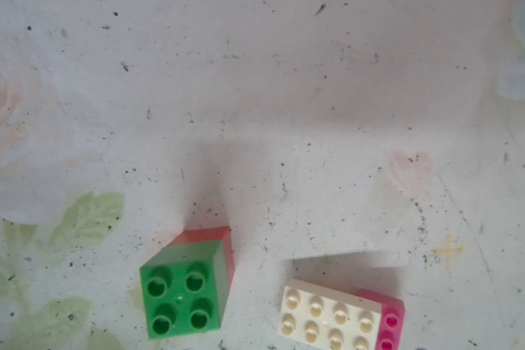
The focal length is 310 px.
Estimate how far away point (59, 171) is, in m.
0.201
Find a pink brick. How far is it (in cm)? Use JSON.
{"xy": [391, 305], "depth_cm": 21.0}
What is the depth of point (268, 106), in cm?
21.5
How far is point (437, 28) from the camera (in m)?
0.226
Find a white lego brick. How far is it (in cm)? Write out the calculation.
Position in the image: (327, 319)
Edges: (281, 308), (377, 334)
Size in the image = √((377 - 281)² + (334 - 308)²) = 99 px
Physical size ≈ 6.4 cm
Distance from the camera = focal length × physical size / size in the image = 310 × 6.4 / 99 = 20.0 cm
